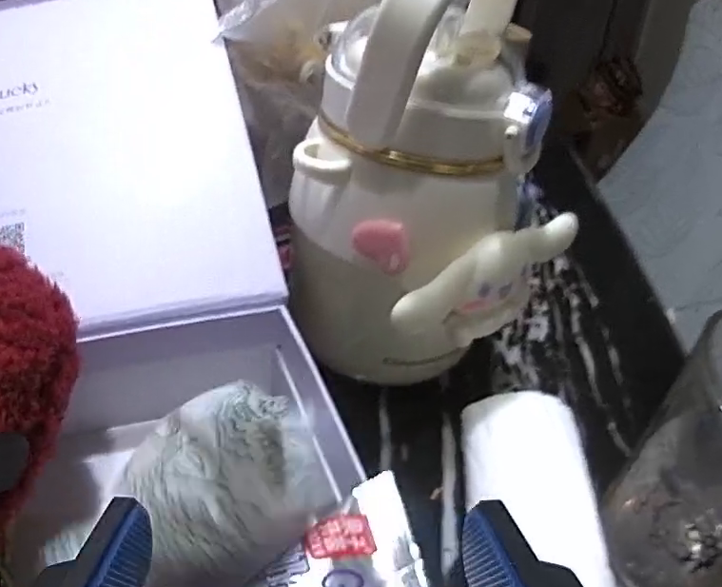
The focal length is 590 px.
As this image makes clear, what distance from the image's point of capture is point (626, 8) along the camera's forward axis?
7.666 ft

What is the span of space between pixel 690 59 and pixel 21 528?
870 mm

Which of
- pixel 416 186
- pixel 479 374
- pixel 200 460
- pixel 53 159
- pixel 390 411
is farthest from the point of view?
pixel 479 374

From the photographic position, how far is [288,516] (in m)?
0.149

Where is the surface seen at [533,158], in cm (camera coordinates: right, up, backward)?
(6.6, 5.2, -21.5)

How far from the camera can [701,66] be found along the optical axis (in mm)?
655

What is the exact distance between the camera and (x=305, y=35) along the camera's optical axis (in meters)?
0.295

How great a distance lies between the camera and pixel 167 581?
14.0 centimetres

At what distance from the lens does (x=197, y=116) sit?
0.256 metres

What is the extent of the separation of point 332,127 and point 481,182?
2.33 inches

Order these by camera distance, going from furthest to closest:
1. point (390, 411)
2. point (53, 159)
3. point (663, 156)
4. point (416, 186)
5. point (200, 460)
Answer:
point (663, 156), point (390, 411), point (53, 159), point (416, 186), point (200, 460)

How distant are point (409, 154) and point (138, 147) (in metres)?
0.122

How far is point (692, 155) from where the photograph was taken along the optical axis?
644 millimetres

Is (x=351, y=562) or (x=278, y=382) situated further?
(x=278, y=382)

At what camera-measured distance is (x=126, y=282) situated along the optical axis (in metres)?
0.215

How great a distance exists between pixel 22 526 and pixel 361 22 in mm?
240

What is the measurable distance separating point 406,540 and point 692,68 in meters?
0.779

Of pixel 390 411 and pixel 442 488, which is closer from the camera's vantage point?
pixel 442 488

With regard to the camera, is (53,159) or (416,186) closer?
(416,186)

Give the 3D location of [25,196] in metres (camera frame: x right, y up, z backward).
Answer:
(-0.141, 0.044, -0.217)

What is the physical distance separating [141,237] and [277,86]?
0.453ft

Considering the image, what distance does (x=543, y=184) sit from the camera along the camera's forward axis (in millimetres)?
476

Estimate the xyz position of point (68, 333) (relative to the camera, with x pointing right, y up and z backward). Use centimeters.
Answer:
(-8.9, -1.1, -16.2)
